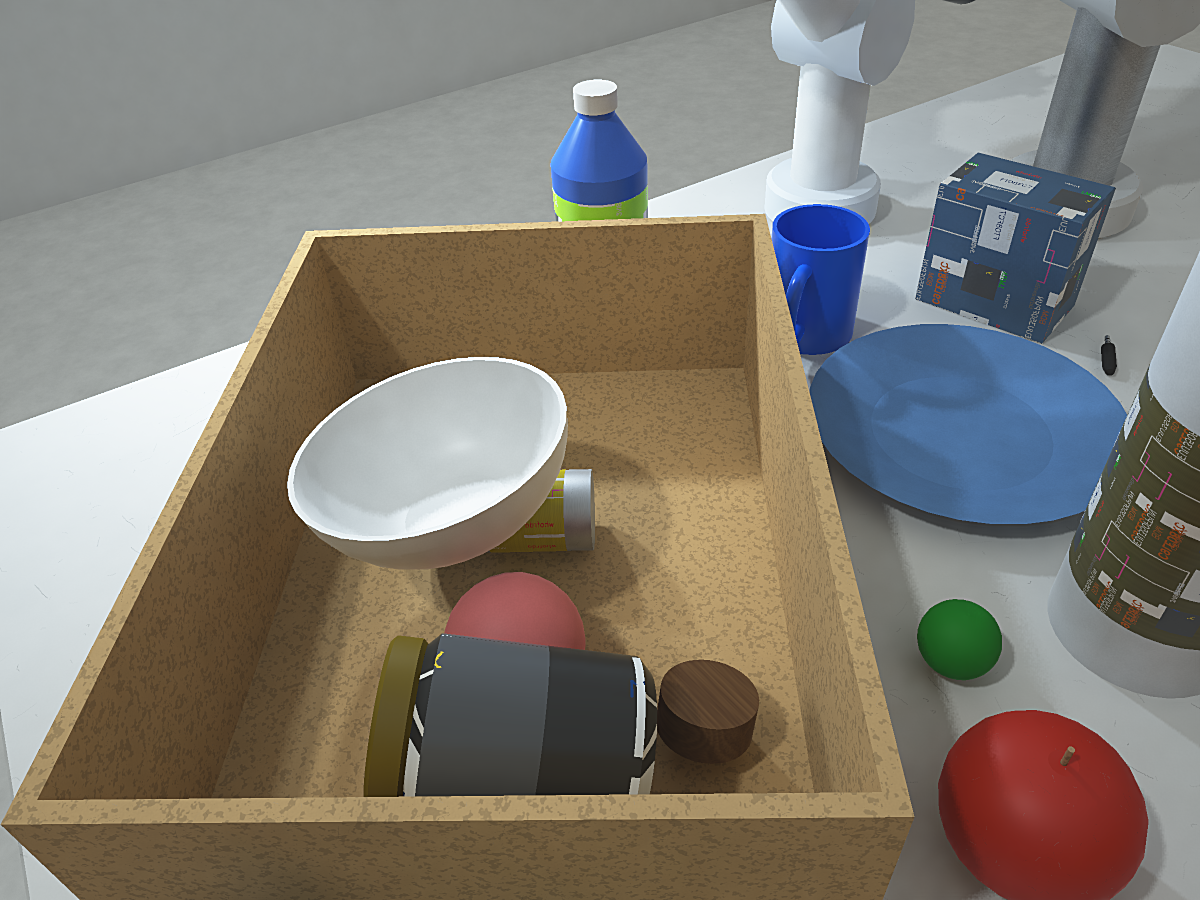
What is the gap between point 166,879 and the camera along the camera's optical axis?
0.331 metres

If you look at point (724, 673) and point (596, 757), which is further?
point (724, 673)

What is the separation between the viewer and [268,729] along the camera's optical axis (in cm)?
45.9

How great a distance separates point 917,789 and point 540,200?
220.9 cm

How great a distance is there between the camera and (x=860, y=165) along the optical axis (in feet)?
2.683

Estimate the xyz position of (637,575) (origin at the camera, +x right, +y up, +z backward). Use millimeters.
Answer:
(21, -72, -521)

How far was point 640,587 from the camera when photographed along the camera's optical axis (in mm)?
514

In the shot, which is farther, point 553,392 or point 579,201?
point 579,201

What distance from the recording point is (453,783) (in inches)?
13.51

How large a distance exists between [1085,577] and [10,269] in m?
2.597

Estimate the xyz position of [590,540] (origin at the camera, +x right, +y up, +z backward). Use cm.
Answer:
(-0.5, -5.1, -51.2)

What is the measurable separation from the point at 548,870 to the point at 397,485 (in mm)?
251

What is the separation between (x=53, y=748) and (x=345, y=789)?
0.142m

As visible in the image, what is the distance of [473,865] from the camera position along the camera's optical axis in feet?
1.048

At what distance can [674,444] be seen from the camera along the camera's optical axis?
23.69 inches

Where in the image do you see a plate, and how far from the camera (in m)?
(967, 422), 0.602 m

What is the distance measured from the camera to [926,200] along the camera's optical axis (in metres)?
0.836

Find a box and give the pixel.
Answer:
(1011, 244)

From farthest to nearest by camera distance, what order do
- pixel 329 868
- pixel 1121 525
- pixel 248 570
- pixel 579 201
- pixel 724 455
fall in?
pixel 579 201
pixel 724 455
pixel 248 570
pixel 1121 525
pixel 329 868
